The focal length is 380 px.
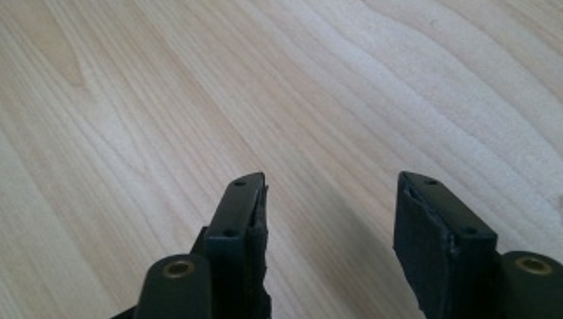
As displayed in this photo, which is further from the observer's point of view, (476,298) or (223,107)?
(223,107)

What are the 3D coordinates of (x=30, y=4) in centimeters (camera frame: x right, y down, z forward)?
(-11.3, -7.0, 17.9)

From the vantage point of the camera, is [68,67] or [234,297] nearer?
[234,297]

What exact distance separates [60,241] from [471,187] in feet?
0.504

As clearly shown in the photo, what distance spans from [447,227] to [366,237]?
0.058 meters

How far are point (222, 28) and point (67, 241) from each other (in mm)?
103

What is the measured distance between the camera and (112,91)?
0.523ft

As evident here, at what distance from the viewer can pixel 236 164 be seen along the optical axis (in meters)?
0.142

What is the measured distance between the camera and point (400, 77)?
137 mm

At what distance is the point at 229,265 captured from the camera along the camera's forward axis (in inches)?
2.79

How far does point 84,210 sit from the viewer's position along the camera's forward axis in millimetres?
150

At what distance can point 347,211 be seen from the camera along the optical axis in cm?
13.0

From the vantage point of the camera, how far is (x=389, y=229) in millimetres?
126

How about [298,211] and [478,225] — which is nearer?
[478,225]

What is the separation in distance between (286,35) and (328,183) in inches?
2.40

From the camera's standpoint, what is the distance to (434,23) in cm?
13.9

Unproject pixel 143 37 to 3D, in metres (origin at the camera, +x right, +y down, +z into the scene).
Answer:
(-0.057, -0.051, 0.162)

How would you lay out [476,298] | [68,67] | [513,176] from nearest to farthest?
[476,298]
[513,176]
[68,67]

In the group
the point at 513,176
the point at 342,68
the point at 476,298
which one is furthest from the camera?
the point at 342,68

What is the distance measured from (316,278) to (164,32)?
11.6cm

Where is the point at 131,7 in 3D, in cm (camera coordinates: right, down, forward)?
(-6.4, -6.5, 16.7)

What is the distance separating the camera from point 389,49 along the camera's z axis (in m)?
0.140

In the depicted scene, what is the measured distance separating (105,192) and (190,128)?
42mm
